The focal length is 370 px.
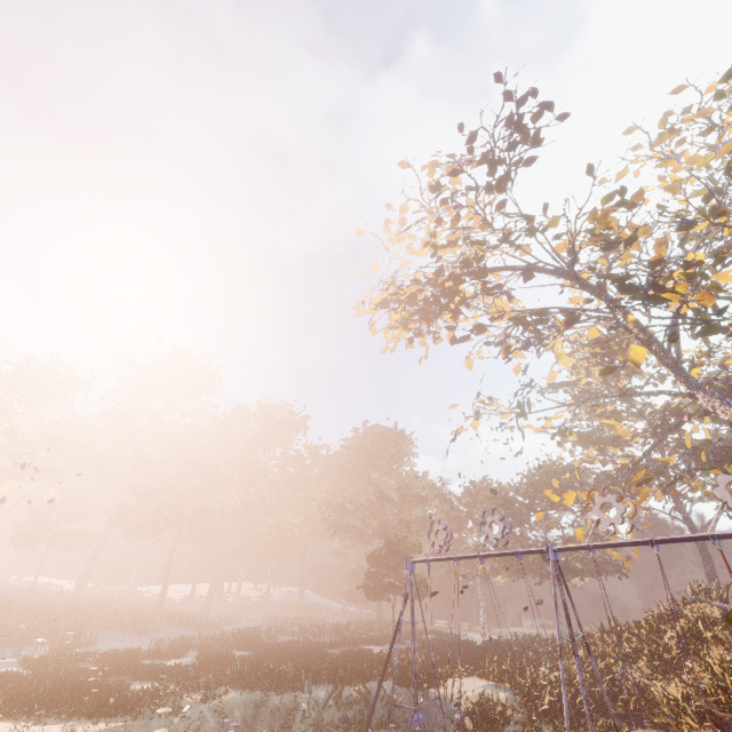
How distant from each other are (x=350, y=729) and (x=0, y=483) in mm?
62863

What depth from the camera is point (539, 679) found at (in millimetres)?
17984

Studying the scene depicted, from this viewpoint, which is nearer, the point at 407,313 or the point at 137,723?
the point at 137,723

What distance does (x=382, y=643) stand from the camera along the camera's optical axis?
32750 mm

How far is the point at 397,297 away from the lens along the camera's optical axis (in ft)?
76.5

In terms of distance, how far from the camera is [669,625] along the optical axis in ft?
61.3

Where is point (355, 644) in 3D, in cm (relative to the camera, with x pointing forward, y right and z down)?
(3158, -94, 2403)

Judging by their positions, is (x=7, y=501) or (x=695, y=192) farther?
(x=7, y=501)

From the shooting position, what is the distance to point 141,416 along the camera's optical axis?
67.2 metres

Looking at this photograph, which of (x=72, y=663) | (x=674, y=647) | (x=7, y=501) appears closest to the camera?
(x=674, y=647)

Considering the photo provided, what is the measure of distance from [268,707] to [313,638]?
24.8m

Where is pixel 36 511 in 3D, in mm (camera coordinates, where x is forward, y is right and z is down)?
(51781, -46684, 20632)

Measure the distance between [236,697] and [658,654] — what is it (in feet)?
65.7

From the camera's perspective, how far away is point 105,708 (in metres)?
13.5

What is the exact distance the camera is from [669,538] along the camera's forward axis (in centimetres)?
780

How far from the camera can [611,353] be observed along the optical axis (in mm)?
42344

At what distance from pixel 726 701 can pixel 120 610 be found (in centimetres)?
5536

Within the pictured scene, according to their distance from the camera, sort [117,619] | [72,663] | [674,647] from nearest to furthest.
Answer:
[674,647] < [72,663] < [117,619]

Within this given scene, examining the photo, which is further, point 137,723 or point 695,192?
point 695,192

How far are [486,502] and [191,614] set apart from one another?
4311 centimetres

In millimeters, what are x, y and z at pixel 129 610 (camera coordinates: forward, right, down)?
(43594, -28132, 29085)

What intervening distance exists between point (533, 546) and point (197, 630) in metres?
43.4

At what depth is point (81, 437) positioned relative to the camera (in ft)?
179
